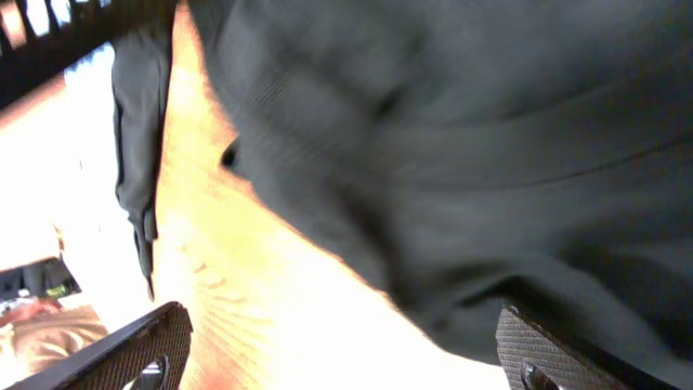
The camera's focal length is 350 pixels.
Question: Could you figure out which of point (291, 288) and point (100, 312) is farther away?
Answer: Point (100, 312), it's more distant.

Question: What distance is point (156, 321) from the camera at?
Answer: About 3.1 in from the camera.

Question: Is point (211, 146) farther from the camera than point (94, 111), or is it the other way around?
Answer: Point (94, 111) sits farther back.

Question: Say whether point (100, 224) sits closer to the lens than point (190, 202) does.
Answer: no

